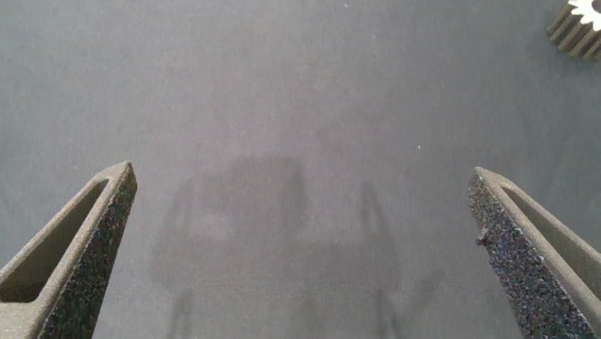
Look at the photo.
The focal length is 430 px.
**Question:** From this vantage point, how far off is the spot at pixel (13, 163), in millimeters? Digits only.
**Answer:** 248

**Question:** How far off is the spot at pixel (20, 51) from the spot at pixel (317, 28), in millimeters? Digits only.
**Answer:** 205

**Question:** Estimate depth: the spot at pixel (313, 39). Answer in millimeters. Digits only.
**Answer:** 304

**Question:** How far off is the spot at pixel (20, 51) from whoever took this picture, in millimeters? Digits only.
**Answer:** 284

**Question:** Determine the distance from the spot at pixel (313, 39) to the spot at pixel (556, 68). Answer in millimeters. Digits only.
**Answer:** 163

**Question:** Depth to the spot at pixel (317, 28), please. Answer in millimeters. Digits only.
**Answer:** 308

**Question:** I want to know how far the spot at pixel (556, 68) is from the camera. Answer in millimeters. Digits only.
**Answer:** 304

**Question:** If you stretched a string from the spot at pixel (13, 163) straight to the spot at pixel (289, 128), how long would it be, in millimeters? Digits only.
**Answer:** 170

